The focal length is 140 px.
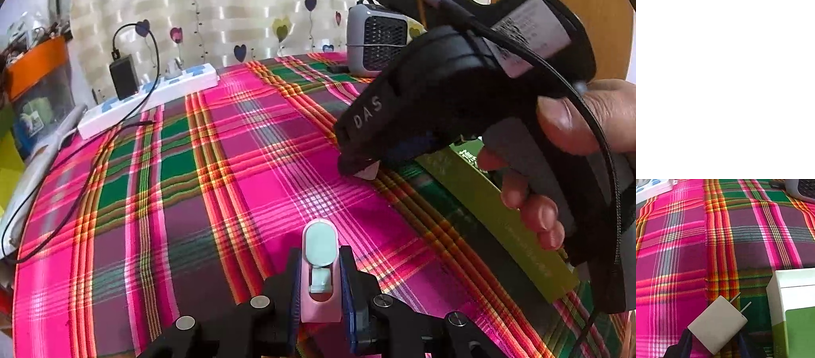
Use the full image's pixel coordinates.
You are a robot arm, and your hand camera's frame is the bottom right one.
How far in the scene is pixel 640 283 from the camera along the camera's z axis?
153mm

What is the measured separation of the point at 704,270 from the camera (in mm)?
153

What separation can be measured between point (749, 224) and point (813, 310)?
0.127 metres

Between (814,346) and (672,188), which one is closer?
(814,346)

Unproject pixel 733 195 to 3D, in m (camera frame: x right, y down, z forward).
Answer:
(0.016, -0.123, 0.221)

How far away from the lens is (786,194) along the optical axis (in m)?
0.223

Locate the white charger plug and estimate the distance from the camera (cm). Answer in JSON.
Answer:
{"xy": [718, 327], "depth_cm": 10.9}

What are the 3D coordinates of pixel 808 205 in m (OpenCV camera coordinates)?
(0.144, -0.117, 0.206)

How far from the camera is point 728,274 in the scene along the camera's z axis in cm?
14.8

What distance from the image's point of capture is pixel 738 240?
0.170 m

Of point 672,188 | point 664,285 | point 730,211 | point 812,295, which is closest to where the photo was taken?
point 812,295

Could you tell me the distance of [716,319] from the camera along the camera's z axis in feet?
0.366

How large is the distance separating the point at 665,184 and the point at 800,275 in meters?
0.288

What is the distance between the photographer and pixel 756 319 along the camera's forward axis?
124mm

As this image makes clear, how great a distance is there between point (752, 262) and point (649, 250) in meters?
0.134

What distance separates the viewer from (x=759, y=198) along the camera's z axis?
0.704 ft

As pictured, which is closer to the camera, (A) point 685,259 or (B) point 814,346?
(B) point 814,346

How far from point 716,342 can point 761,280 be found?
7.5cm
